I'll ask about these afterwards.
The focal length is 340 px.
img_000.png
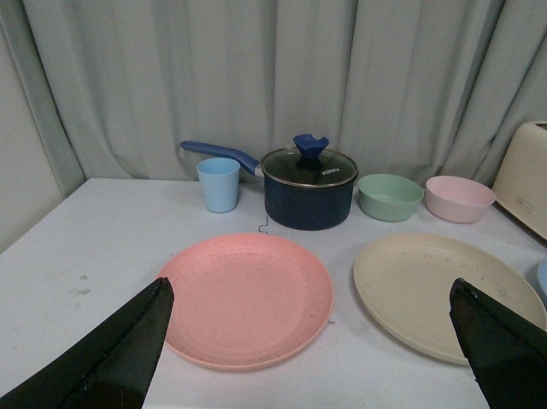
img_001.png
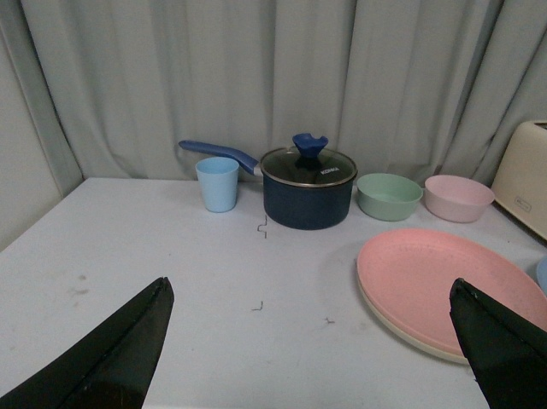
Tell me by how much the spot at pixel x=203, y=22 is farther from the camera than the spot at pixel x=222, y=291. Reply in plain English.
It's 8.8 cm deeper.

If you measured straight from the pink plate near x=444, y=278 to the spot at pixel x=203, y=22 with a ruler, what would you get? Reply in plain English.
Around 53.3 cm.

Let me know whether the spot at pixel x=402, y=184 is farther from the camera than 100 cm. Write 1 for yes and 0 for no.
0

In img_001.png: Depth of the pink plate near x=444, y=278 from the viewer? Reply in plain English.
47.5 cm.

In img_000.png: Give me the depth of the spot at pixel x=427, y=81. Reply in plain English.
59.8 cm or so.

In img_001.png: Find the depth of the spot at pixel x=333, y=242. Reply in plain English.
The spot at pixel x=333, y=242 sits about 55.5 cm away.

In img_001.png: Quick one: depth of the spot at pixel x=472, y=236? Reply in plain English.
The spot at pixel x=472, y=236 sits about 57.9 cm away.

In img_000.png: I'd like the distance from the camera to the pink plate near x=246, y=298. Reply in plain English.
Around 44.3 cm.

